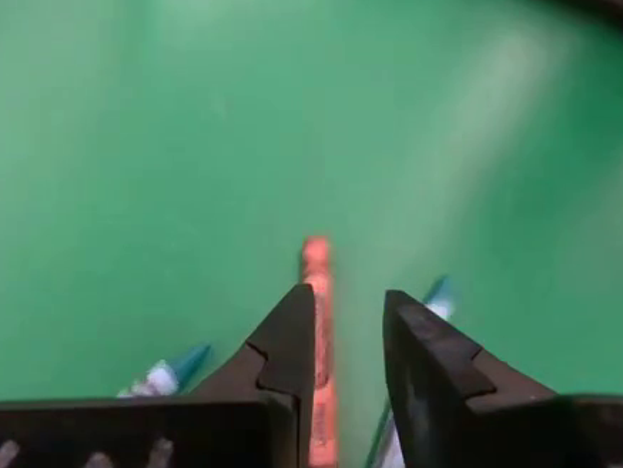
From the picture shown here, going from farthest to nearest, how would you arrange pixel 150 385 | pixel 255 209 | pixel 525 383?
1. pixel 255 209
2. pixel 150 385
3. pixel 525 383

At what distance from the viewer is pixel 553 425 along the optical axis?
48 mm

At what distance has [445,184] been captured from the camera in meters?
0.183

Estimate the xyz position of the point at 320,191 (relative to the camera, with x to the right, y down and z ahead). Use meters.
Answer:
(0.003, -0.016, 0.172)

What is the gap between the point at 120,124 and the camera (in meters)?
0.172

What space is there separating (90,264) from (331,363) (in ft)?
0.266

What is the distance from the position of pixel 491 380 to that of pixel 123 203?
5.16 inches

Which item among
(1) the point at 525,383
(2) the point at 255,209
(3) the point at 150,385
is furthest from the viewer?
(2) the point at 255,209

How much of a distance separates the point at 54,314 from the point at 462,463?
12.0 centimetres

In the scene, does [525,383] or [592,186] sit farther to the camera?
[592,186]

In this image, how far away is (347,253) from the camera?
0.526 feet

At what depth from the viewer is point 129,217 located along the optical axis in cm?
15.5

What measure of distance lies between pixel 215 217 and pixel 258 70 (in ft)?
0.245

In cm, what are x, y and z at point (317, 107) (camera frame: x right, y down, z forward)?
(0.2, -5.2, 19.2)

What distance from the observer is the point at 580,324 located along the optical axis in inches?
6.44

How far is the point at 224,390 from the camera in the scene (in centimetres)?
6.1

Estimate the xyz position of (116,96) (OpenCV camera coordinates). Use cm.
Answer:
(-7.6, -5.4, 17.9)

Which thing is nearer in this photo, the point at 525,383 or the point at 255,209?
the point at 525,383

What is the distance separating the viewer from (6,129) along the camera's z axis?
0.537 feet

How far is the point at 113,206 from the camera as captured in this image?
156mm

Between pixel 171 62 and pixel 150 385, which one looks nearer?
pixel 150 385

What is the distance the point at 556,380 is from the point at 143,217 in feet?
0.481
